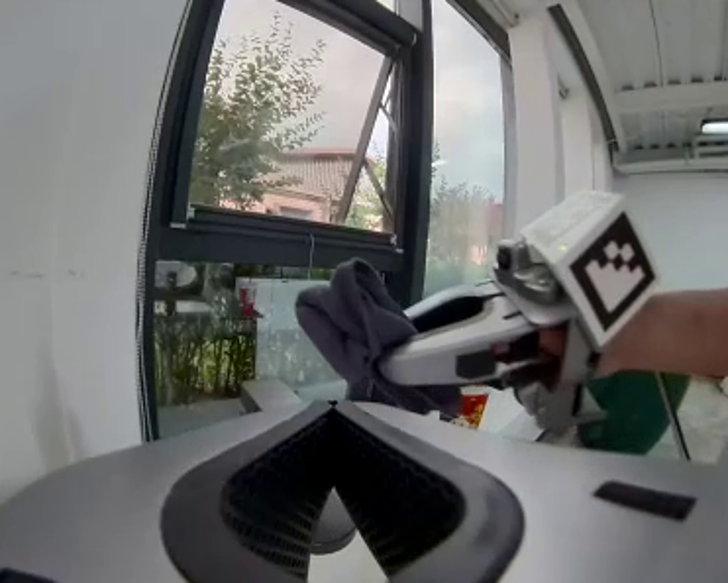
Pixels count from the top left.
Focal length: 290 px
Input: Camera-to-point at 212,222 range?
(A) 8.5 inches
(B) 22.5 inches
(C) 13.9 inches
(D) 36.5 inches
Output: (B) 22.5 inches
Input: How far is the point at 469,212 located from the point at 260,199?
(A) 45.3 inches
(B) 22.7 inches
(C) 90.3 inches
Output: (A) 45.3 inches
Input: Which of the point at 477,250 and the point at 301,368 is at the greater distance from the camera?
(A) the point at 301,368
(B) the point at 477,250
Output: (B) the point at 477,250
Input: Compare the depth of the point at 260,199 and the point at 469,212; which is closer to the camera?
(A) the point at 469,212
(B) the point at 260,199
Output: (B) the point at 260,199
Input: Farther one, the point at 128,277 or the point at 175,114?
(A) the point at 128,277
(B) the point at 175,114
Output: (B) the point at 175,114
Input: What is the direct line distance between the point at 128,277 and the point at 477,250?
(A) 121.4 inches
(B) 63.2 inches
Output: (B) 63.2 inches
